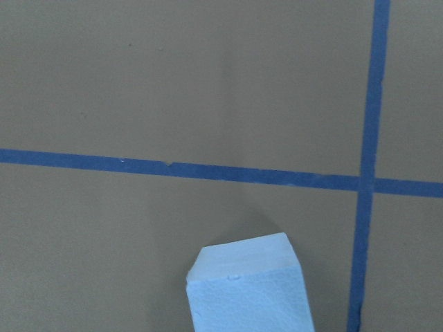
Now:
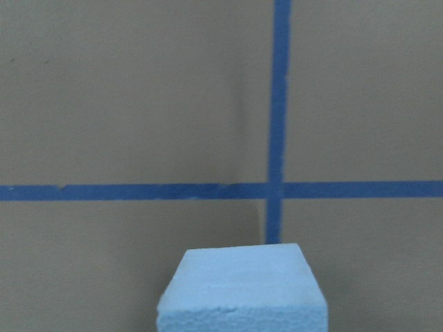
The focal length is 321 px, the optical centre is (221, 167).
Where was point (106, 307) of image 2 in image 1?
hidden
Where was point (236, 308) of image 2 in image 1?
moved
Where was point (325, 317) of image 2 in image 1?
moved
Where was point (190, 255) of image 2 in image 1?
moved
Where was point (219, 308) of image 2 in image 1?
moved
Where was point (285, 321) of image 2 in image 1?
moved
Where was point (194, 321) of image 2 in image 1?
moved
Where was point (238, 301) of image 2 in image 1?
moved
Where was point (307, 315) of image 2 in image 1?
moved
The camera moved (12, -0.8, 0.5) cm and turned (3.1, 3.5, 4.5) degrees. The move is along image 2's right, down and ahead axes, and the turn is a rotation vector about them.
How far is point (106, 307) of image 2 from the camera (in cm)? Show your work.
Match in image 1: hidden, so can't triangulate
Depth by eye ≈ 21.4 cm
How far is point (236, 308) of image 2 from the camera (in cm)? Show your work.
Match in image 1: it moved, so can't triangulate
Depth by eye ≈ 11.5 cm
